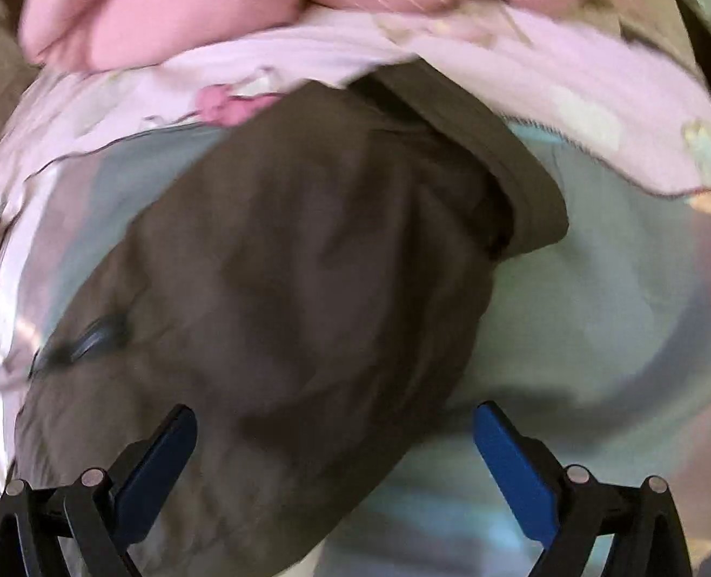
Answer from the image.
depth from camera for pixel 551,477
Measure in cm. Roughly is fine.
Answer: 6 cm.
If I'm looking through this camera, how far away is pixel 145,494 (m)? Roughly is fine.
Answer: 0.06 m.
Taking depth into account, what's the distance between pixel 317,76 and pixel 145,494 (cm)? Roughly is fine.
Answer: 23 cm.
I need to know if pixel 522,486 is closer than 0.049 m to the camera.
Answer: No.
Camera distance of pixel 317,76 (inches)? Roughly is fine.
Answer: 7 in.
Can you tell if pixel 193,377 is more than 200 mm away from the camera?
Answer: No.
